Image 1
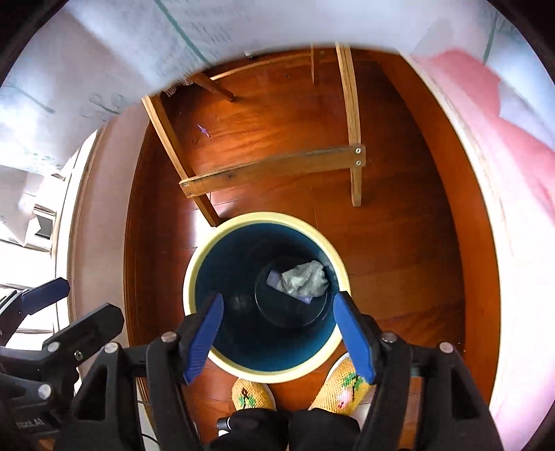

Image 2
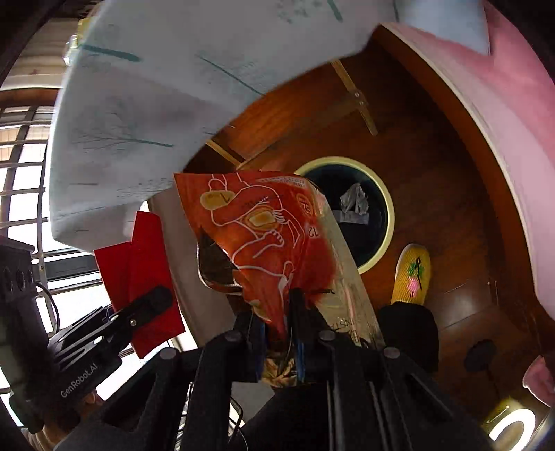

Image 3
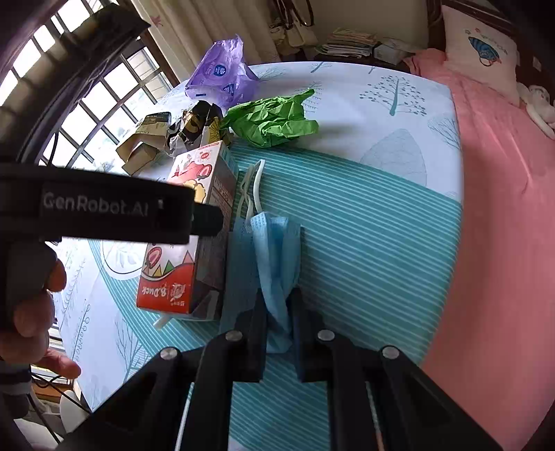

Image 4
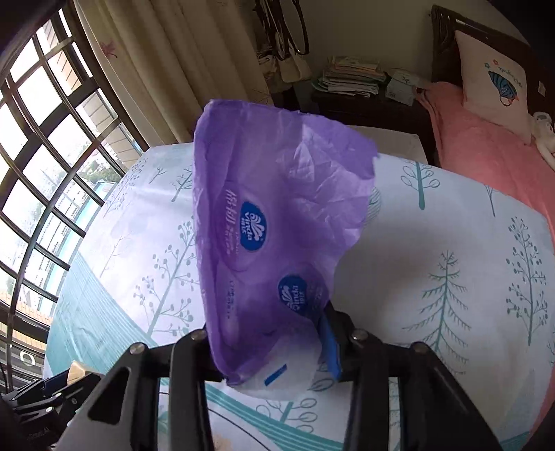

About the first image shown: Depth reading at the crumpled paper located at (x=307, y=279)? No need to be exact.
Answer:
451mm
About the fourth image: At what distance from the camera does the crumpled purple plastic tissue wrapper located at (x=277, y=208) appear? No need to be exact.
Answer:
103mm
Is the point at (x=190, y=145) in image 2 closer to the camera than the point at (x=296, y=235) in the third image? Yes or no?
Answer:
no
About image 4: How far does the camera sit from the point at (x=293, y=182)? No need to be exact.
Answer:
101mm
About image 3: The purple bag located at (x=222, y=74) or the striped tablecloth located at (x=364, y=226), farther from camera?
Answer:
the purple bag
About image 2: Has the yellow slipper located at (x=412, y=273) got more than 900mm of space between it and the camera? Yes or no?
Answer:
no
